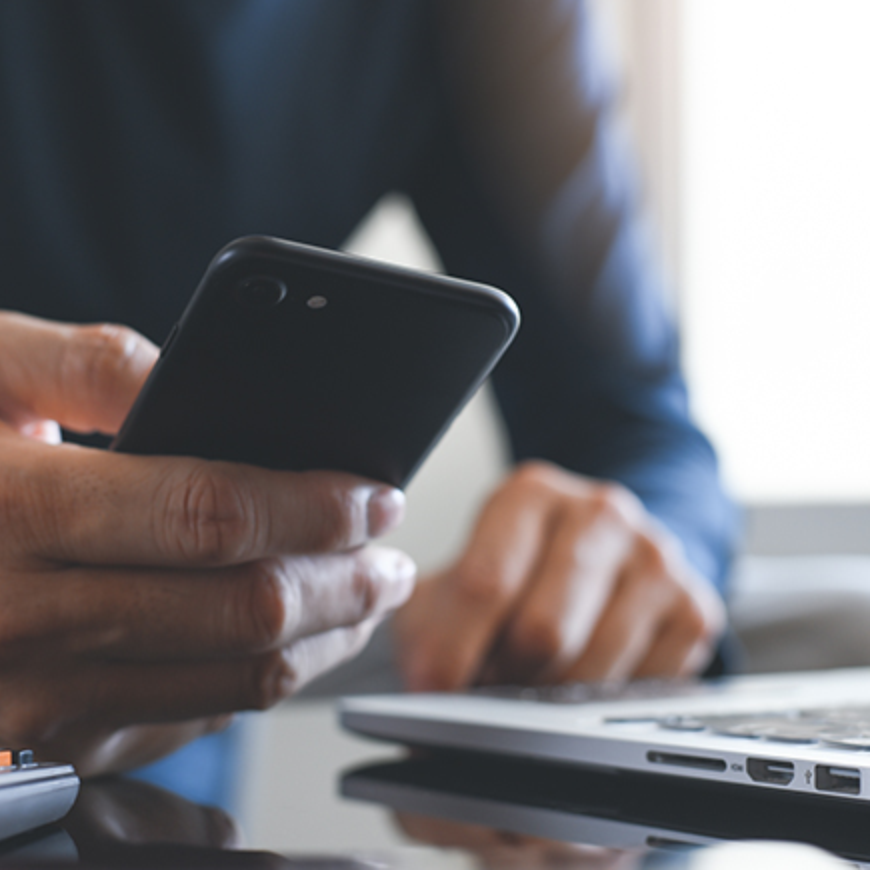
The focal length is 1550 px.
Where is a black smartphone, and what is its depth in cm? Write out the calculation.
Pixel: (319, 365)
Edges: (143, 389), (515, 333)
Size in the image = sqrt((515 - 143)^2 + (389 - 333)^2) = 376 px
Real size: about 7.0 cm
Distance = focal length * real size / size in the image = 1550 * 7.0 / 376 = 28.9 cm
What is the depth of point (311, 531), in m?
0.304
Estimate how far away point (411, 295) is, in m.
0.274
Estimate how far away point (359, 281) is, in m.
0.269
